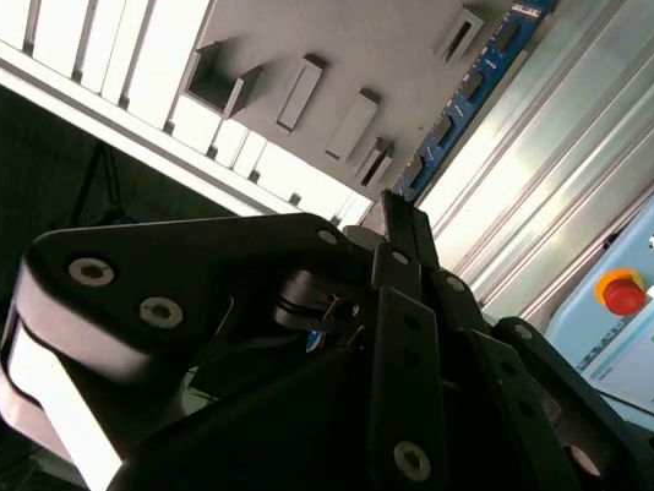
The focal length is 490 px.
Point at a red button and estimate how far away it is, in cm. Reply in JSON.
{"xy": [625, 298], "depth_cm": 37.4}
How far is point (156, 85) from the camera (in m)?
0.380
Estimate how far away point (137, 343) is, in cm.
6.7
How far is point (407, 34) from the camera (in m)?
0.336
